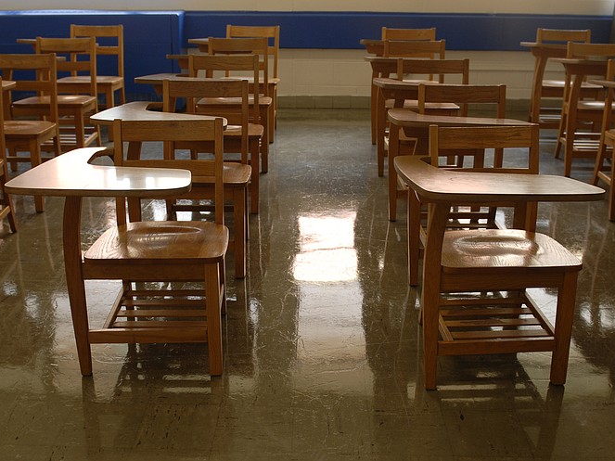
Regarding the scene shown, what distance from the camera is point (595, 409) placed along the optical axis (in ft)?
7.45

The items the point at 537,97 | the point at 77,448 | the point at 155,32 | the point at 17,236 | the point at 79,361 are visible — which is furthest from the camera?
the point at 155,32

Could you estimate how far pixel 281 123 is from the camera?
750 centimetres

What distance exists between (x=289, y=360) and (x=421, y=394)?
1.60ft

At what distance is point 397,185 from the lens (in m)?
4.18

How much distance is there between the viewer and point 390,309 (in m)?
3.01

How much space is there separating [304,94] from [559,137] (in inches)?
134

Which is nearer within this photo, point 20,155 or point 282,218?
point 282,218

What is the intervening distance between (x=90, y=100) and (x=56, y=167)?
3.36m

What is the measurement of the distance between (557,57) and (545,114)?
1668mm

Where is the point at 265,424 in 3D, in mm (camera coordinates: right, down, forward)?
(-126, 583, 2166)

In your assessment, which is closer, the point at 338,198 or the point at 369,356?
the point at 369,356

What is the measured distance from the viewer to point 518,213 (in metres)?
2.96

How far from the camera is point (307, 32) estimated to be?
320 inches

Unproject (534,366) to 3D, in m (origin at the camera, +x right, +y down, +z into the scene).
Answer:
(0.80, 0.48, 2.55)

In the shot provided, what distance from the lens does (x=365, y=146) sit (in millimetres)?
6344

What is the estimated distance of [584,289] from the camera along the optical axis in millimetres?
3249

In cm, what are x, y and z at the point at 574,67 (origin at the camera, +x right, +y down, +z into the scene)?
(190, -116, 515)

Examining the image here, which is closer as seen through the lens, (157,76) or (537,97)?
(157,76)

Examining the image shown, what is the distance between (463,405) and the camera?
2.28 meters

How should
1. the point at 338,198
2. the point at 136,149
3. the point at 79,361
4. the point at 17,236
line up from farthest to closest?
the point at 338,198
the point at 17,236
the point at 136,149
the point at 79,361

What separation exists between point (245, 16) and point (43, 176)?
628 cm

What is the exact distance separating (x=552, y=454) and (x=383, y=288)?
4.25ft
